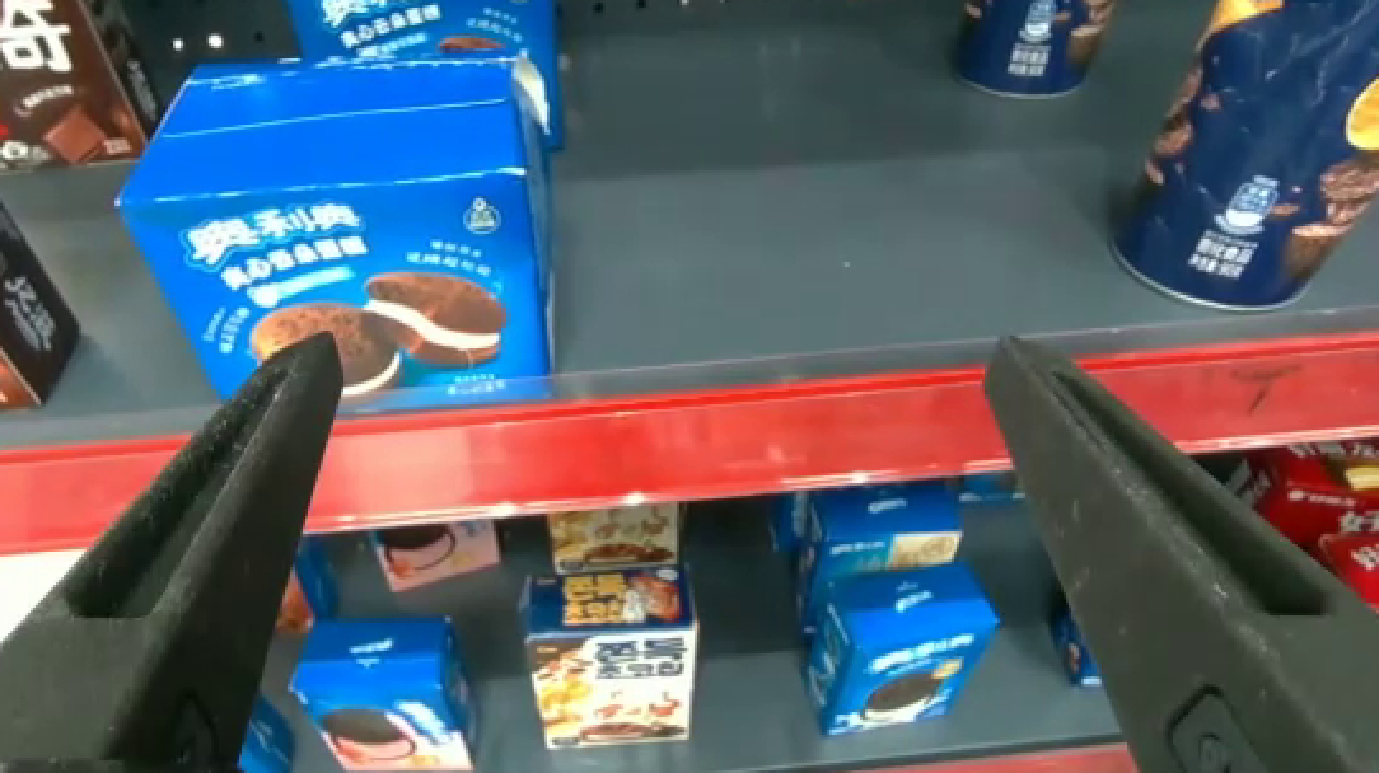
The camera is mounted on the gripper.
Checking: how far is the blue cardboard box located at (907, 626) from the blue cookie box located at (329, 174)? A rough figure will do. 18 inches
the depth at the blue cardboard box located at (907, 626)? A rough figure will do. 21 inches
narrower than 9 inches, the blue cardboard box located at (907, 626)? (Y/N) Y
